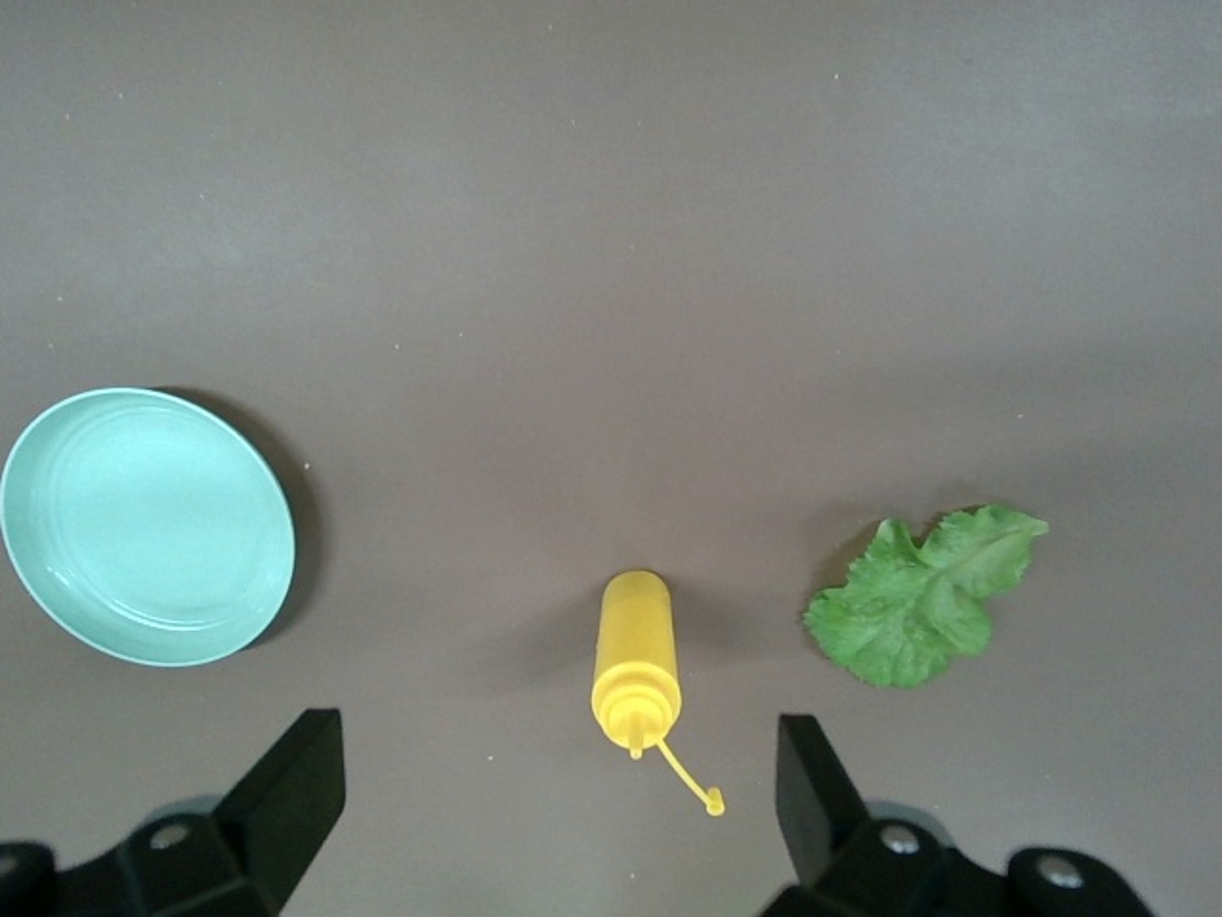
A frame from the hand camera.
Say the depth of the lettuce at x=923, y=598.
That's 19.8 inches.
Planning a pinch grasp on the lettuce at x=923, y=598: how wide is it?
About 3.9 inches, judging by the image.
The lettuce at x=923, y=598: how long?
It measures roughly 5.5 inches.
